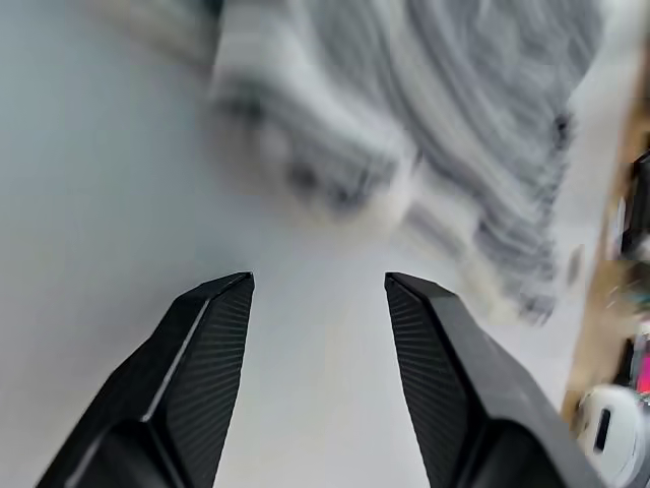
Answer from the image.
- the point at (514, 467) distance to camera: 47 mm
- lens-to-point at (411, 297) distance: 74 mm
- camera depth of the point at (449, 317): 64 mm
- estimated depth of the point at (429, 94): 131 mm
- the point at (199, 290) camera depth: 74 mm
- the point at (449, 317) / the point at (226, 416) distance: 59 mm
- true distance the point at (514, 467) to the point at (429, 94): 133 mm
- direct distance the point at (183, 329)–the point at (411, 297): 51 mm
